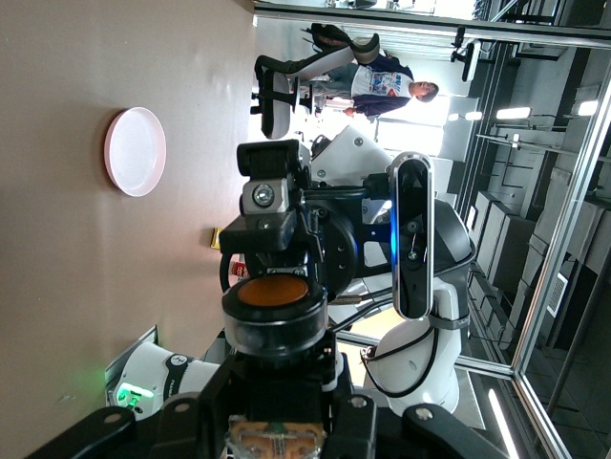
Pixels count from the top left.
> How far away does the point at (128,274) sit from the point where this was shot? Report lengths in cm.
In this image, the depth of the point at (128,274) is roughly 85.1 cm.
> Tell me the distance from the camera to the point at (58,360). Report lengths in cm.
The distance between the camera and the point at (58,360) comes out to 68.6 cm.
> Tell me how far into the scene the switch near (275,319) sits, measured from the camera. Report lengths in cm.
Looking through the camera, the switch near (275,319) is about 13.0 cm away.
> Is the point at (110,241) in front of the point at (200,50), as seen from the camera?
Yes.
> Could you work out the distance between the point at (110,241) and the switch near (275,319)? Report lengths in cm.
Straight-line distance, the point at (110,241) to the switch near (275,319): 75.9 cm.
> Find the distance between the point at (335,300) and the camera. Report lengths in cm.
From the lens, the point at (335,300) is about 34.6 cm away.
> Work out how far the point at (175,266) is from the point at (200,50). Report lengths in cm.
distance from the point at (175,266) to the point at (200,50) is roughly 60.1 cm
